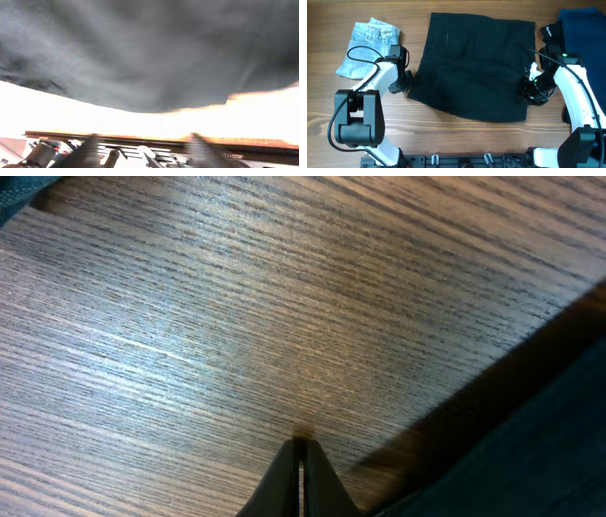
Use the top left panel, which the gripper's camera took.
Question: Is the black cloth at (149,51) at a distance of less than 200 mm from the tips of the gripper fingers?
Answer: yes

